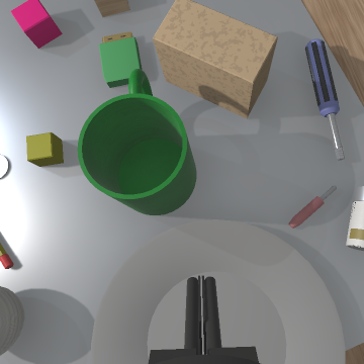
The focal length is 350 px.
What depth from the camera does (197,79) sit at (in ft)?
0.98

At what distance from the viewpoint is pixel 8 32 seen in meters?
0.37

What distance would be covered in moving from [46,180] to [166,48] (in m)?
0.16

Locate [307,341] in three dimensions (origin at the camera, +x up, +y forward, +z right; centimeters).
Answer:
(-12.5, 26.9, 9.8)

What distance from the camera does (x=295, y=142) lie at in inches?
12.33

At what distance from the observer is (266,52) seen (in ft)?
0.85

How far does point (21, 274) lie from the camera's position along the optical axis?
0.32m

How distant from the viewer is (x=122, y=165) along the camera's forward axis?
1.059ft

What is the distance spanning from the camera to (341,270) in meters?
0.29

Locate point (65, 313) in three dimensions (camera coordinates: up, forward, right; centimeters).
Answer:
(-11.1, 30.5, -9.9)

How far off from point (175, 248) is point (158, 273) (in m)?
0.03

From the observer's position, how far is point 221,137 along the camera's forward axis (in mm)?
322

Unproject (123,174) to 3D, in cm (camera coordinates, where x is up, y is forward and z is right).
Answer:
(0.7, 32.1, -5.2)

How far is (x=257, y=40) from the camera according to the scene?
26.3 centimetres
